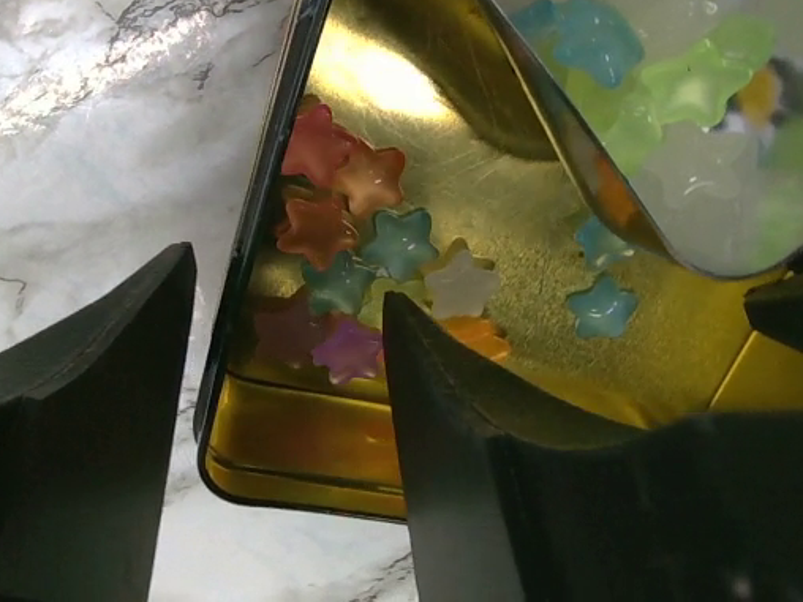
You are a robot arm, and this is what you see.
> how far forward must the claw go to be level with the shallow gold tin tray @ (413, 73)
6.1cm
> Quick one: fingertip distance to the metal scoop @ (734, 218)?
9.5cm
> How far is the shallow gold tin tray @ (413, 73) laterally from where the fingertips are?
right 3.5cm
